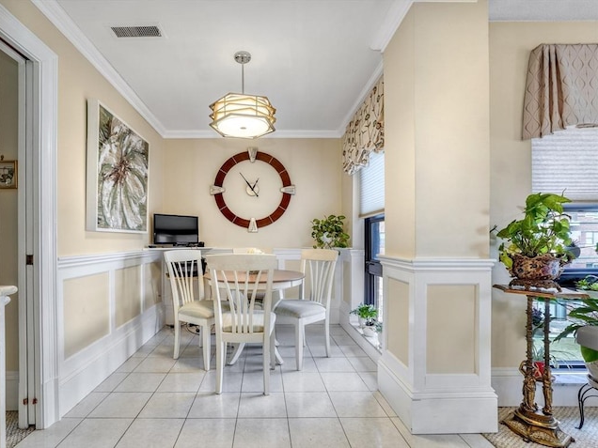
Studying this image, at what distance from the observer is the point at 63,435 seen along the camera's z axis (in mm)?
1892

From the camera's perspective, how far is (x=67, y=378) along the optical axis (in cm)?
216

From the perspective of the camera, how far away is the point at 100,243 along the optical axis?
2689mm

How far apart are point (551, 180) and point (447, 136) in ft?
2.93

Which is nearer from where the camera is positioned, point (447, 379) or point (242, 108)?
point (447, 379)

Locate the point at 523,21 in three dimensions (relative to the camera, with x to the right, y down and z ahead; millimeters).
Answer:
(1489, -1349, 2203)

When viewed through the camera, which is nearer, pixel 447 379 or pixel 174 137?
pixel 447 379

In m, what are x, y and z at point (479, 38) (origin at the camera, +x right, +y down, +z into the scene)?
(1.08, -1.11, 1.97)

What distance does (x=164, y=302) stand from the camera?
13.4 feet

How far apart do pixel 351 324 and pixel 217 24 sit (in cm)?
310

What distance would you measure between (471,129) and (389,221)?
764 millimetres

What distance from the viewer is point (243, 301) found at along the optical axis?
2448 millimetres

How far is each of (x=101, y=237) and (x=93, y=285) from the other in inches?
16.0

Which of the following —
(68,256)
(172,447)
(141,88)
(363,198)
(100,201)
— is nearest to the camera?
(172,447)

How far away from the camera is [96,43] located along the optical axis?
8.09 ft

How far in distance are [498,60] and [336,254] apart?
6.63 feet

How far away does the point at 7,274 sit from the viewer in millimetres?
2034

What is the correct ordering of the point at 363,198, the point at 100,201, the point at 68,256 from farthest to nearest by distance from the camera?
the point at 363,198
the point at 100,201
the point at 68,256

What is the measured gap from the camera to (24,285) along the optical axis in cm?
197

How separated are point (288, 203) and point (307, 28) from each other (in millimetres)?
2422

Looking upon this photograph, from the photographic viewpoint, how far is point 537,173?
2243 mm

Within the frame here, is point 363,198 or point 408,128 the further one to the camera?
point 363,198

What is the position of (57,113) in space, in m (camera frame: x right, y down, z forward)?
(-1.55, -0.71, 2.12)
